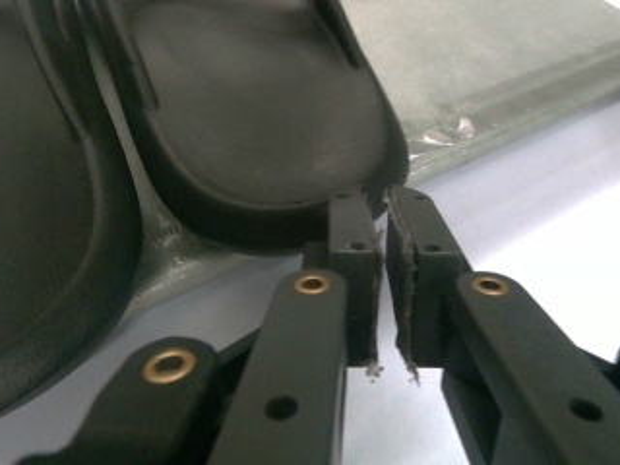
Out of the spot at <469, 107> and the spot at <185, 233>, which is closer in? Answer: the spot at <185, 233>
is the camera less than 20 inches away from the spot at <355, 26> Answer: yes
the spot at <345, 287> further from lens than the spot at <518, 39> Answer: no
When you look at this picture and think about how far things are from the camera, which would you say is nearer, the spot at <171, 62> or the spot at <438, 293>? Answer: the spot at <438, 293>
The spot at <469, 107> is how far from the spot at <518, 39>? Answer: 2.8 inches
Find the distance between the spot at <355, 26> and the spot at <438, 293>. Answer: 7.7 inches
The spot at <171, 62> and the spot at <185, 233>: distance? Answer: 2.6 inches
